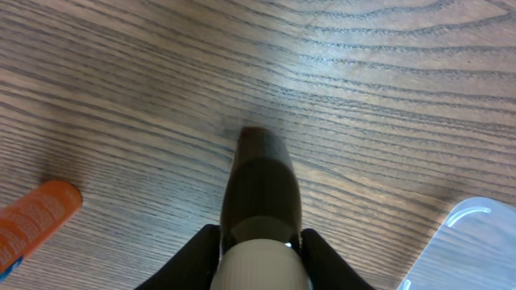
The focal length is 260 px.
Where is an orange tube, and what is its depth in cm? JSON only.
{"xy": [35, 217], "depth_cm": 13.9}
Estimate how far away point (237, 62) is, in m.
0.15
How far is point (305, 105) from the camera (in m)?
0.16
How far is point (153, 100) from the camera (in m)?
0.15
